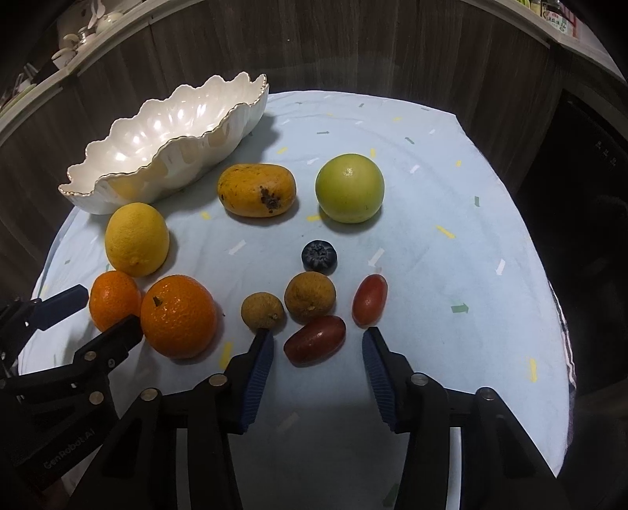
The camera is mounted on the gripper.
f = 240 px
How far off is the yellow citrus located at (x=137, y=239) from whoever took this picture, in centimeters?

12.6

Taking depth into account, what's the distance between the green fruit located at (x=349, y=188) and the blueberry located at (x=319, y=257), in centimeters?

4.6

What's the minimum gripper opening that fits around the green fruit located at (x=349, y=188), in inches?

1.8

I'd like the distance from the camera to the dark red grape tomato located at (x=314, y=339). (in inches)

4.5

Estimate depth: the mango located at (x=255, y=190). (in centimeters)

15.1

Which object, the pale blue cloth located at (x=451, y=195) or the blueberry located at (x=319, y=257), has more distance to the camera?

pale blue cloth

